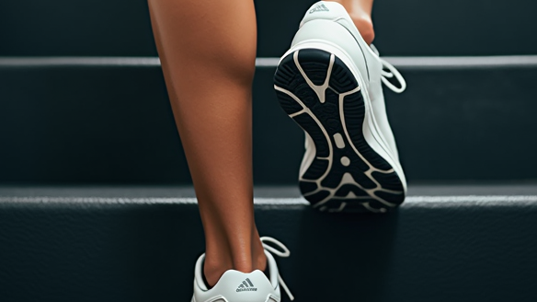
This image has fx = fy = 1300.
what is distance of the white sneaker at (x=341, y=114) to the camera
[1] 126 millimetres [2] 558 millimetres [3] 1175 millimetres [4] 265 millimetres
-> 3
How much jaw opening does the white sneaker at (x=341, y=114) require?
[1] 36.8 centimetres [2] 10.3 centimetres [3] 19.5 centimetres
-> 2
